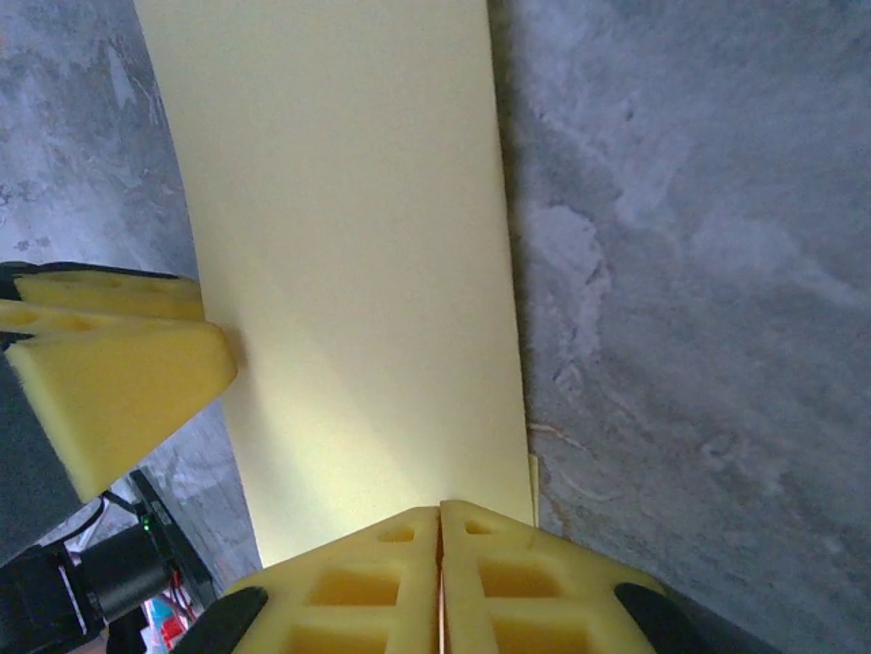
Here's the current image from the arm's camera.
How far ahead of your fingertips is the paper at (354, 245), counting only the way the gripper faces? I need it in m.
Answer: 0.014 metres.
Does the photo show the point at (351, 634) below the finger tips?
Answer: Yes.
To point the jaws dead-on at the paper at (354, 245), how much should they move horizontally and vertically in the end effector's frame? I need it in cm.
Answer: 1.4 centimetres left / 4.7 centimetres up.
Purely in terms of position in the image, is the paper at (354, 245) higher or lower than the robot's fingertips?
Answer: Higher.
